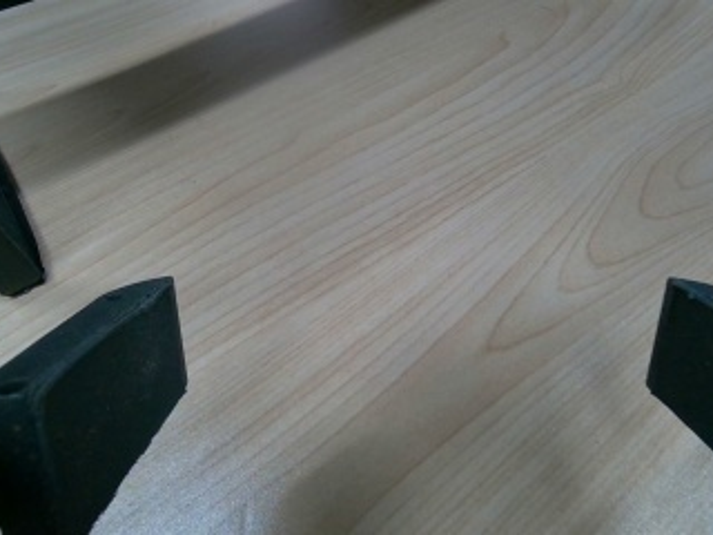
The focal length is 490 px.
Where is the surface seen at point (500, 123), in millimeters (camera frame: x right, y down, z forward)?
(66, -66, 221)

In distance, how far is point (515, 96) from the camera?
234 millimetres

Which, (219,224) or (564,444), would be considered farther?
(219,224)

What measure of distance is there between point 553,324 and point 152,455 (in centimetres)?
12.3

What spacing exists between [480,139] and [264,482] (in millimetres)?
164

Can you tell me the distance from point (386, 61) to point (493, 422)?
8.45 inches

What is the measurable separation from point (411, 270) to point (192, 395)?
0.08 meters

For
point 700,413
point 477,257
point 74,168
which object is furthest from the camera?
point 74,168

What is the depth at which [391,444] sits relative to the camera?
0.13m

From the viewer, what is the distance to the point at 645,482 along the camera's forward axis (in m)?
0.12

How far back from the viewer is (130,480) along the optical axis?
0.426ft

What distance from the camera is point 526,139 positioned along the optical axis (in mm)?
211

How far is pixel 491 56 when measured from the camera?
26.3 cm

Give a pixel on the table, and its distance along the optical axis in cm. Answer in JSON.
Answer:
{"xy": [428, 224], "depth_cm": 18.3}

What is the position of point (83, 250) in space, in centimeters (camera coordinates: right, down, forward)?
(-10.9, -0.7, 19.4)

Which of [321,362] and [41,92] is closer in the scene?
[321,362]

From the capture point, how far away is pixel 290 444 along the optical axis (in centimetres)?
13.2

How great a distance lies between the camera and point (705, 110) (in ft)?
0.69
